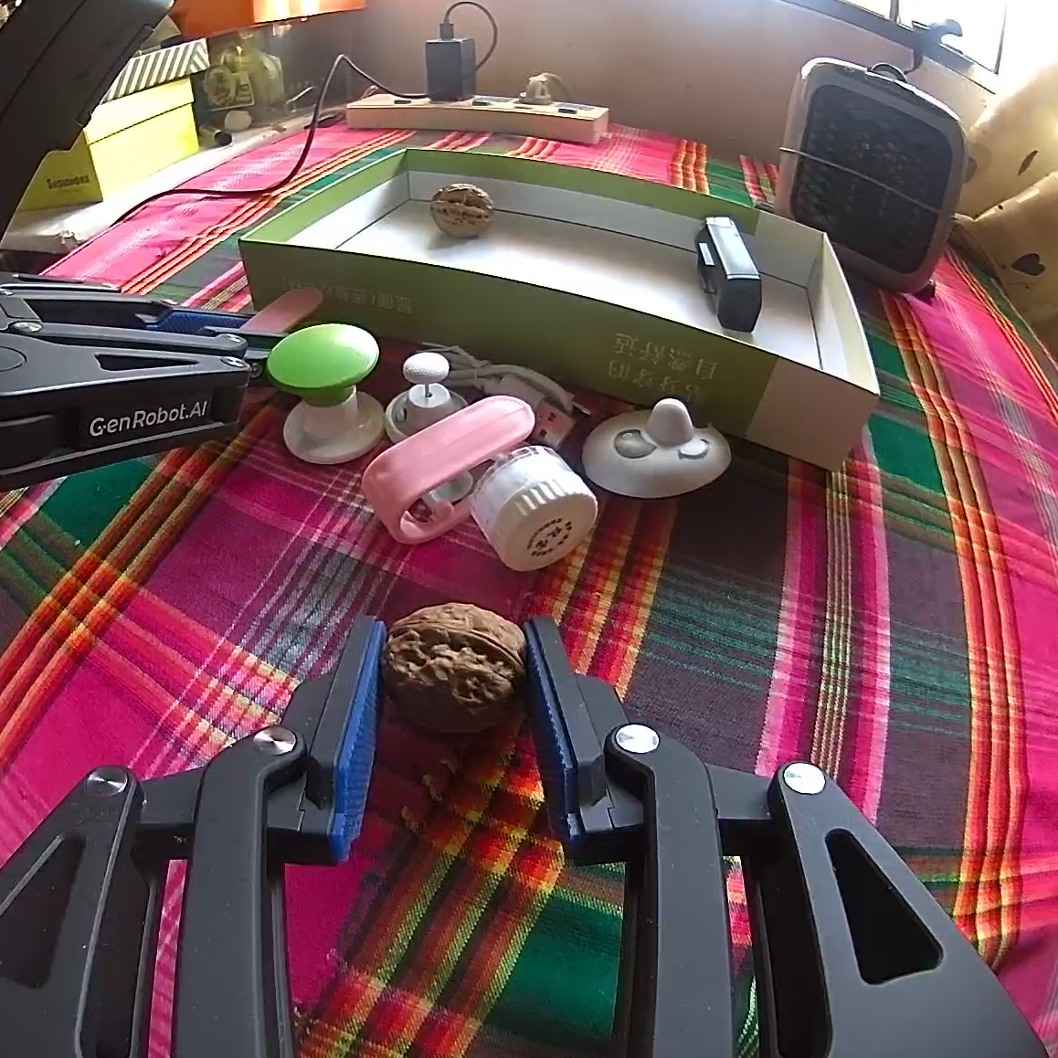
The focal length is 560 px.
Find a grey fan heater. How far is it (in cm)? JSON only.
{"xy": [870, 174], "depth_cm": 21.5}
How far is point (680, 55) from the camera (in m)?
0.44
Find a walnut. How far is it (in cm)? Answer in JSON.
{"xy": [453, 669], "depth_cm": 10.2}
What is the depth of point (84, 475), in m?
0.17
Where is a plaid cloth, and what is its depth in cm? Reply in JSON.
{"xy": [103, 640], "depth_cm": 13.0}
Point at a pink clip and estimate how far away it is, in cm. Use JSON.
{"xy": [494, 426], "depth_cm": 14.3}
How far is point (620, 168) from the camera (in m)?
0.36
